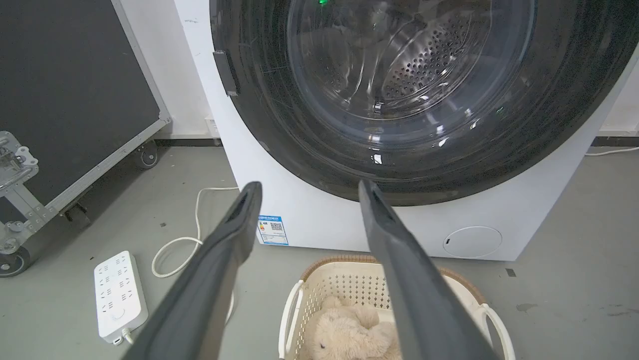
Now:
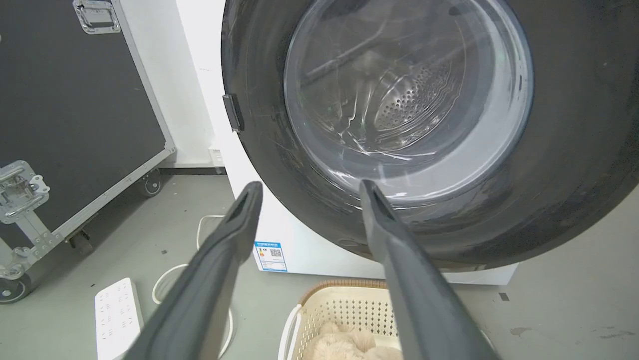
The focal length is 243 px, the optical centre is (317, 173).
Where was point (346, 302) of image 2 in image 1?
[349, 277]
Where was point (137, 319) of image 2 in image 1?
[137, 292]
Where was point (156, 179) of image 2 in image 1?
[152, 151]
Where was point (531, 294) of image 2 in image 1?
[538, 270]
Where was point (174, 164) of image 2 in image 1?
[171, 135]
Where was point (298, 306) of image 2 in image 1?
[300, 282]
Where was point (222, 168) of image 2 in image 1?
[219, 139]
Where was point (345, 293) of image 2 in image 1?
[348, 268]
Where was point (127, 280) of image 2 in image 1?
[125, 253]
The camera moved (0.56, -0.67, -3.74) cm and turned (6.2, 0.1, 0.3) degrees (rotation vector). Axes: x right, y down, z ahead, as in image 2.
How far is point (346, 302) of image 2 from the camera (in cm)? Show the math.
Same point in image 1: (349, 277)
Lens distortion: small
With the camera's turn undone = (349, 277) rotated by (-6.2, -0.1, -0.3) degrees = (351, 310)
Disparity in y = 310 - 302 = 8 px, too small to triangulate
Depth ≈ 47.6 cm
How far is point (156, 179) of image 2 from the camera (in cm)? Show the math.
Same point in image 1: (152, 151)
Lens distortion: small
With the camera's turn undone = (152, 151) rotated by (-6.2, -0.1, -0.3) degrees = (152, 178)
Disparity in x = 152 - 156 = -4 px, too small to triangulate
Depth ≈ 112.7 cm
